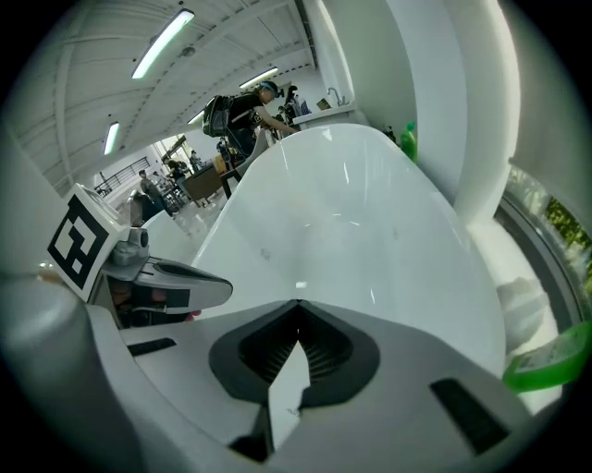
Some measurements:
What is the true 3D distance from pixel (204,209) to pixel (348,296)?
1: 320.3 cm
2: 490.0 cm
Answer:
1
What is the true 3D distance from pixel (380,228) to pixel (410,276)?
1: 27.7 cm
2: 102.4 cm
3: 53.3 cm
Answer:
1
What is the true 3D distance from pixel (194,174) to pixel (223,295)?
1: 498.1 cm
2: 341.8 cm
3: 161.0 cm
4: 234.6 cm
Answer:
2
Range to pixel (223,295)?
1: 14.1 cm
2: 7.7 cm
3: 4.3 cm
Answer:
1
